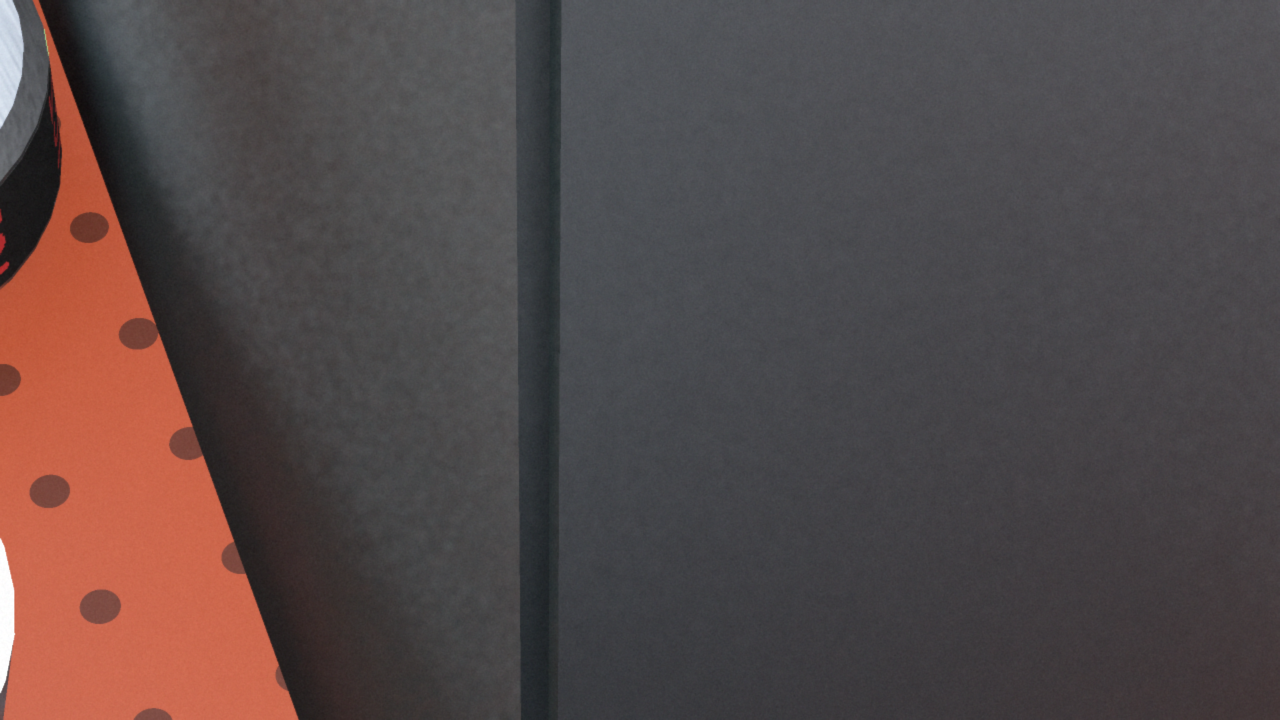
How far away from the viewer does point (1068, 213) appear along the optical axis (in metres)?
0.493

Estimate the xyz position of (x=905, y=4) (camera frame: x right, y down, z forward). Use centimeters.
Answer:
(2.6, -3.5, 45.3)

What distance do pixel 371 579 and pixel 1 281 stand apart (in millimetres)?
190

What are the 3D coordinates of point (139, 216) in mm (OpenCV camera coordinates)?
(-86, -25, 785)

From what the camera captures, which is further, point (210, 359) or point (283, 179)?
point (210, 359)

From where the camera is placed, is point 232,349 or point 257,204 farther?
point 232,349

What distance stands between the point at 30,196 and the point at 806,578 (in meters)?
0.297

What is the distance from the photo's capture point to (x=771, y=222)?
0.475m

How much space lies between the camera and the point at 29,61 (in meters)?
0.796

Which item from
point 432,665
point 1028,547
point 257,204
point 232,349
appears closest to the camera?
point 1028,547

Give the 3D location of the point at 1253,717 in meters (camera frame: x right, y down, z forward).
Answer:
(0.081, 0.047, 0.603)

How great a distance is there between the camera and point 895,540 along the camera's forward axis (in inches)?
21.08

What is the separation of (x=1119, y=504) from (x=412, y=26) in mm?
112

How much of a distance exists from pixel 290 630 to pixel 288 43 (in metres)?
0.181

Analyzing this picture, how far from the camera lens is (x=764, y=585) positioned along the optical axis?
533mm

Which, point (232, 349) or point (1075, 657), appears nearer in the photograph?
point (1075, 657)

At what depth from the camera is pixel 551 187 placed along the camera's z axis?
46.2 cm

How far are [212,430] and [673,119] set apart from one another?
32.2cm

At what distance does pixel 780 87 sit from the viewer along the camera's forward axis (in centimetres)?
45.7

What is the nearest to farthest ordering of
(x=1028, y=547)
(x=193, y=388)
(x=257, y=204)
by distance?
(x=1028, y=547)
(x=257, y=204)
(x=193, y=388)

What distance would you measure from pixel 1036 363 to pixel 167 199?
0.258 metres

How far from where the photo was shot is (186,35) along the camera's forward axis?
66.7 cm

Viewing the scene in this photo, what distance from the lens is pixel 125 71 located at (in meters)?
0.749
